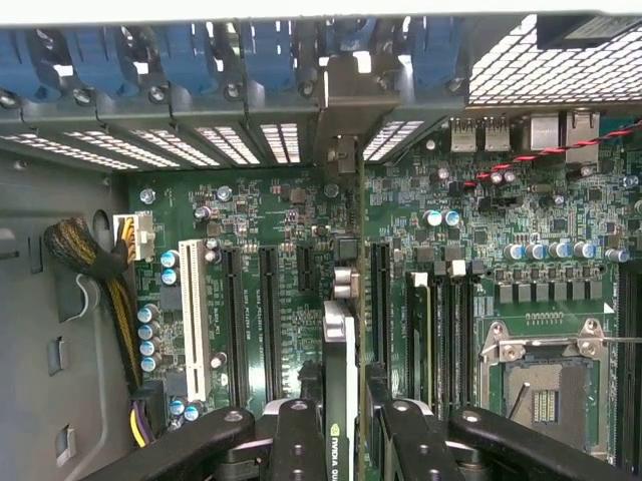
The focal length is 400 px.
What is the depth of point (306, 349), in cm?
22.4
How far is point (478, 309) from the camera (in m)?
0.225
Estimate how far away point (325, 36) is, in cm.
10.0
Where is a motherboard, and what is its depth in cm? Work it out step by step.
Position in the image: (492, 273)
Endpoints: (137, 264), (618, 302)
Size in the image = sqrt((618 - 137)^2 + (302 - 264)^2) = 482 px
True size: about 27.7 cm
Depth = focal length * true size / size in the image = 400 * 27.7 / 482 = 23.0 cm
